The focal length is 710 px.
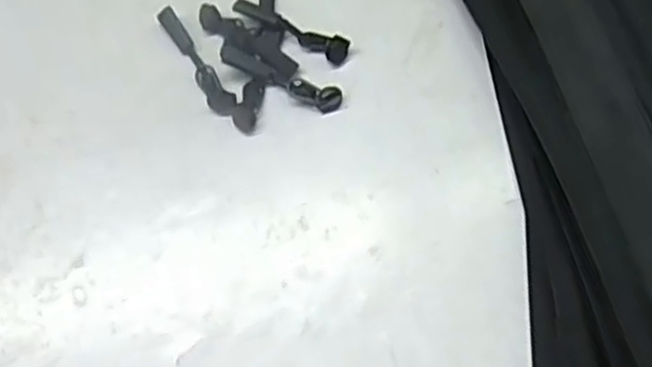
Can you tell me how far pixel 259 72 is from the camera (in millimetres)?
346

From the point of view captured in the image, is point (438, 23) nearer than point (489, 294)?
No

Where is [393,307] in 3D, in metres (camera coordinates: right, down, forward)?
(0.030, 0.055, 0.317)

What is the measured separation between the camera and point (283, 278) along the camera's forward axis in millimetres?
321

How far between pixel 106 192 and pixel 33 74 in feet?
0.242

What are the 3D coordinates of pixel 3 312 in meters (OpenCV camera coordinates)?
(-0.142, 0.057, 0.314)

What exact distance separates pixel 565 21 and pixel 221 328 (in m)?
0.214

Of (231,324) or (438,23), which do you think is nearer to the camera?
(231,324)

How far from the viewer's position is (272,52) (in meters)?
0.349

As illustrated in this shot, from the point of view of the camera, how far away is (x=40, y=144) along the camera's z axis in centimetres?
34.2

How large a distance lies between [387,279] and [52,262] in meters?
0.151

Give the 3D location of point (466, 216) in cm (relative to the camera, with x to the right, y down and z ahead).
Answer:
(6.4, 1.5, 32.9)

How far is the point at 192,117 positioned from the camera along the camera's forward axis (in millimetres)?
342

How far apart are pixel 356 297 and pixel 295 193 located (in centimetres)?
5.5

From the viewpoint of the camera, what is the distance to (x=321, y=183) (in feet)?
1.096

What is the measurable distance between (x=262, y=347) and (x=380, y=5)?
7.09 inches

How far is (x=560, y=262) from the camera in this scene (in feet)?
1.018

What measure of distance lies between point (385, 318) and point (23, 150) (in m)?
0.189

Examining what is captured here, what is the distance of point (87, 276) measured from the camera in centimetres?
32.0

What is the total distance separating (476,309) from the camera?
31.6cm

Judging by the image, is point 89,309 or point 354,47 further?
point 354,47
